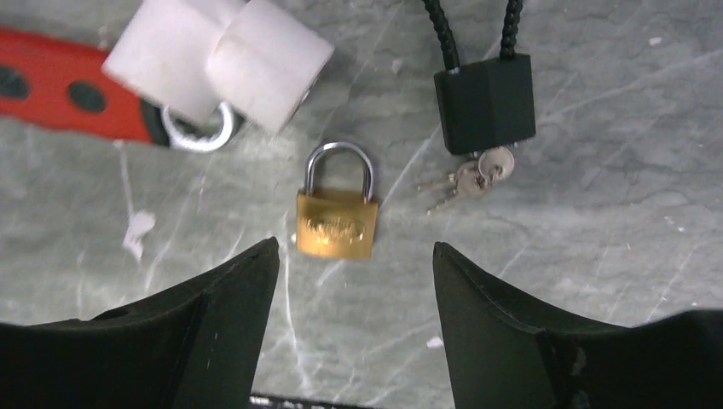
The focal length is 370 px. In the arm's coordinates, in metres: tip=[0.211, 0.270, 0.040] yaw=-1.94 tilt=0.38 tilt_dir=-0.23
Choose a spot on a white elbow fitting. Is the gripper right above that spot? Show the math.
White elbow fitting: pixel (204, 53)
Where the gripper would land: (358, 219)
Offset right in the image ~ -0.044 m
Offset up in the image ~ 0.074 m
Image right, in the arm's axes = (cos(yaw), sin(yaw)) = (cos(-1.94), sin(-1.94)) = (-0.361, -0.933)
Image up, in the arm's axes = (-sin(yaw), cos(yaw)) = (0.933, -0.361)
Move = offset right * image right + offset up * image up = -0.044 * (-0.361, -0.933) + 0.074 * (0.933, -0.361) = (0.085, 0.014) m
New position = tip + move = (0.211, 0.270) + (0.085, 0.014) = (0.296, 0.284) m
Distance to move = sqrt(0.085**2 + 0.014**2) = 0.086 m
Lined up (within 0.02 m)? 0.086 >= 0.02, so no
